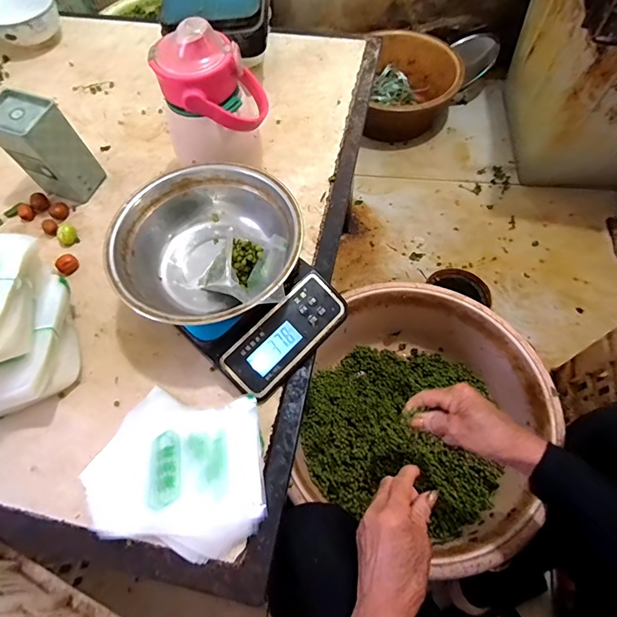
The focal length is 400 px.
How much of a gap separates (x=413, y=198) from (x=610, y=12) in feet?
1.764

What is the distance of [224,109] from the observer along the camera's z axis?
0.442 m

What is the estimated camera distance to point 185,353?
0.458 metres

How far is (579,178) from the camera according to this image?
1051mm

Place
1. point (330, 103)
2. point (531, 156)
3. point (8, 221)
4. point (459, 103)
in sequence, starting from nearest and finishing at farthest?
point (8, 221) < point (330, 103) < point (531, 156) < point (459, 103)

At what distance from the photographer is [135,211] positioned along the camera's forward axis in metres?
0.421

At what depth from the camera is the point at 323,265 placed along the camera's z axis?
500mm

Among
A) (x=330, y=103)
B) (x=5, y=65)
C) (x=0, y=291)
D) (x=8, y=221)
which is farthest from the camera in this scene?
(x=5, y=65)

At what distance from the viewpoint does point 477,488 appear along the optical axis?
56.9 cm

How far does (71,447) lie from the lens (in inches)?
16.21

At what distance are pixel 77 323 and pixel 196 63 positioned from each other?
32.0cm

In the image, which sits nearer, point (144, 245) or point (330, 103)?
point (144, 245)

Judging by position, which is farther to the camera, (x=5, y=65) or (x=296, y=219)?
(x=5, y=65)

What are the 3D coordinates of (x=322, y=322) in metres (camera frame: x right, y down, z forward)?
(0.015, 0.015, 0.447)

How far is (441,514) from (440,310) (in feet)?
0.953

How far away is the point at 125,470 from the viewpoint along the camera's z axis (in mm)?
383

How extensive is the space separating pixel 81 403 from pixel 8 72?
25.07 inches

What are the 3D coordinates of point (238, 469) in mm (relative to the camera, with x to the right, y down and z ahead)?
(-65, 150, 375)

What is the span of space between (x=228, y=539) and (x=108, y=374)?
22.1cm

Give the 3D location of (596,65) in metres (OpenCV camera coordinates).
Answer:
(0.576, -0.485, 0.803)

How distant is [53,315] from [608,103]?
110.9 centimetres

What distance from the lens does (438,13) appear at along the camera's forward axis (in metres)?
1.244

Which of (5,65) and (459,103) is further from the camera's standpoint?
(459,103)
